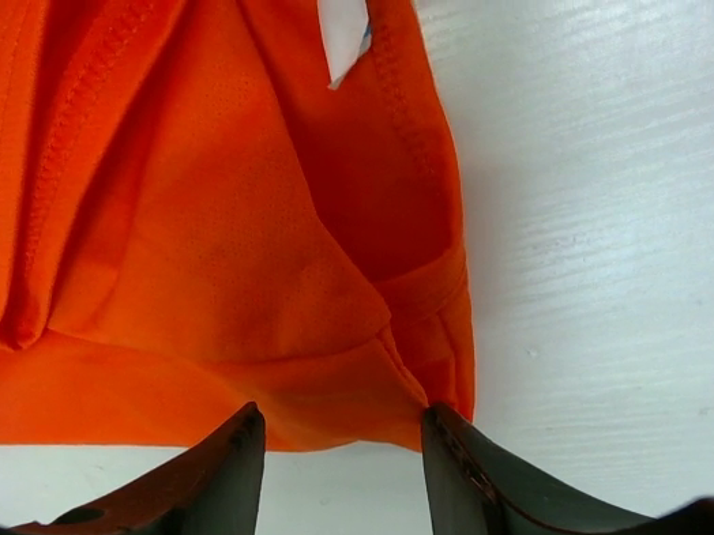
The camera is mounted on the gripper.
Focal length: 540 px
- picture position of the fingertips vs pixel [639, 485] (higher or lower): higher
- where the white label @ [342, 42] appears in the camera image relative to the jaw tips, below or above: above
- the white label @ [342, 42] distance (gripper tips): 93 mm
